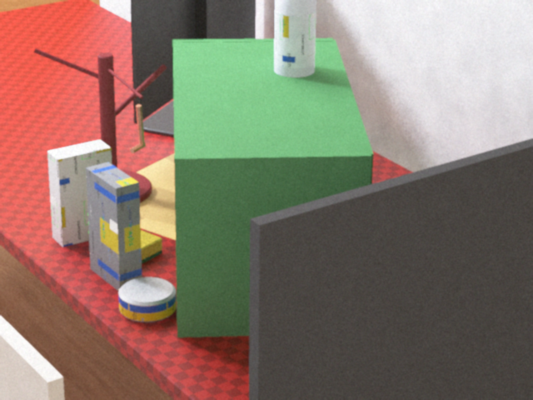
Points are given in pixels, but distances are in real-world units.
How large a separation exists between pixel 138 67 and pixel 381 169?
0.481 metres

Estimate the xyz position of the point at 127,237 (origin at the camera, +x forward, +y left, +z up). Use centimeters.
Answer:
(215.0, 21.1, -5.7)

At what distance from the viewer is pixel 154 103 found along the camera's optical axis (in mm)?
2623

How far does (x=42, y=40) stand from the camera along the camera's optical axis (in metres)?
3.258

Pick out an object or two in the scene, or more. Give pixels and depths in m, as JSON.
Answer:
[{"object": "hex key", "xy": [140, 130], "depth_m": 2.288}]

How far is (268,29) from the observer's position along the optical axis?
117.69 inches

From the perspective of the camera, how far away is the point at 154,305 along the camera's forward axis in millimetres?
2083

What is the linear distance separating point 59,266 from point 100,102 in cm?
32.4

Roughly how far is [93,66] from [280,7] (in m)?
0.986

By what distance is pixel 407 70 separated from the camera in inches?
103.58

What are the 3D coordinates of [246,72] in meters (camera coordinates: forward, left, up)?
(2.259, 0.032, 0.203)

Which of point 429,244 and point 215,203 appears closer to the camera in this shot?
point 429,244

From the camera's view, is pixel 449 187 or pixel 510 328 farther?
pixel 510 328

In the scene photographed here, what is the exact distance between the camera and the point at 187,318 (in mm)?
2048

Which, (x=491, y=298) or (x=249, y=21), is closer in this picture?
(x=491, y=298)

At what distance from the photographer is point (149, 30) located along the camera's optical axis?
2.552m

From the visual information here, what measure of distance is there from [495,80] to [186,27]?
0.612 m

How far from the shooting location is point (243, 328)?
2.061 meters
